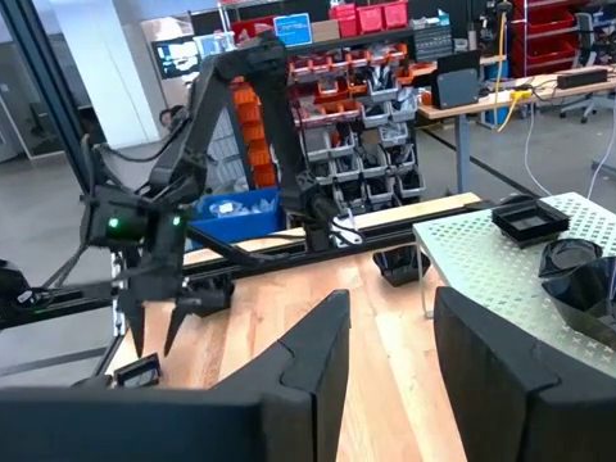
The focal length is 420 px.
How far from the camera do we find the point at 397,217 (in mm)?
899

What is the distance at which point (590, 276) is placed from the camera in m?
0.339

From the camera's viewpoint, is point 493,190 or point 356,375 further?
point 493,190

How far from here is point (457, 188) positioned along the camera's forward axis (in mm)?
2824

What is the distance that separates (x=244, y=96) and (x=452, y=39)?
1966mm

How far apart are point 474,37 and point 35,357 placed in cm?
383.8

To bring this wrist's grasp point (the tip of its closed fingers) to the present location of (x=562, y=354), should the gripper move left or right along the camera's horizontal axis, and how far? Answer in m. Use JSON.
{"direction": "right", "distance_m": 0.021}

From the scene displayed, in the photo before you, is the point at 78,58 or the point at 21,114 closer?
the point at 78,58

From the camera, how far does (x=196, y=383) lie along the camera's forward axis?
0.583 m

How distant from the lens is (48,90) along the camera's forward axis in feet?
2.220

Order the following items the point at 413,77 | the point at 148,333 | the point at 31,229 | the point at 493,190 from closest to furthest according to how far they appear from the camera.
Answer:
the point at 148,333 < the point at 413,77 < the point at 493,190 < the point at 31,229

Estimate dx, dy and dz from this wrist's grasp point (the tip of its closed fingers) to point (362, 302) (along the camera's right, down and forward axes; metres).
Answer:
(0.069, 0.097, 0.560)

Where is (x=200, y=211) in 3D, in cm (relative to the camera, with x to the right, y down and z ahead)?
(-63.6, -12.0, 257.0)

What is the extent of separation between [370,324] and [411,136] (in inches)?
73.39

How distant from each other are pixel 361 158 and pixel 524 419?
2331 millimetres

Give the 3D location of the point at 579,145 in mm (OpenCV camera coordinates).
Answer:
(2298, -724, 3278)

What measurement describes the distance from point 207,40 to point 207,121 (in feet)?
7.059

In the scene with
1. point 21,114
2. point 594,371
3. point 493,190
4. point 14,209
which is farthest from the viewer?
point 21,114

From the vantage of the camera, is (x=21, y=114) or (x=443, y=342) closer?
(x=443, y=342)

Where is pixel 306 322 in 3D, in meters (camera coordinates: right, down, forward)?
(0.000, 0.018, 0.083)

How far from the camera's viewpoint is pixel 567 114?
13.535 ft

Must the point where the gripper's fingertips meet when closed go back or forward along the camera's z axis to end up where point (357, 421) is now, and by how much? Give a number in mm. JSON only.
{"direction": "forward", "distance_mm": 358}

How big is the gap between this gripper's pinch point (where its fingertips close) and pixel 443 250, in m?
0.388

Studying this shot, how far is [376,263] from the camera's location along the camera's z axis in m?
0.718

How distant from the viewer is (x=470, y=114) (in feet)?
7.556

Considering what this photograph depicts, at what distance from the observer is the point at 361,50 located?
83.60 inches

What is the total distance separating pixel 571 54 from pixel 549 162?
1.171m
